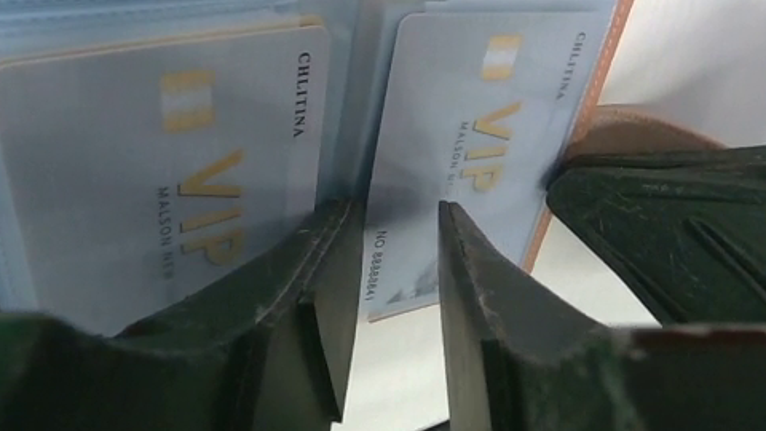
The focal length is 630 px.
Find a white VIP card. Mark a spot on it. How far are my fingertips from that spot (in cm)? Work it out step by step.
Where the fingertips would meet: at (394, 208), depth ~ 15.0 cm
White VIP card: at (160, 158), depth ~ 11.3 cm
Forward = object depth - fingertip depth = 11.3 - 15.0 = -3.7 cm
Right of the fingertips ~ -4.1 cm
Down from the fingertips ~ -1.3 cm
Total distance = sqrt(forward**2 + right**2 + down**2) = sqrt((-3.7)**2 + (-4.1)**2 + (-1.3)**2) = 5.7 cm
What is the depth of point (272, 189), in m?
0.130
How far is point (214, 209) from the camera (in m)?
0.126
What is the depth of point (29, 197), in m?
0.105
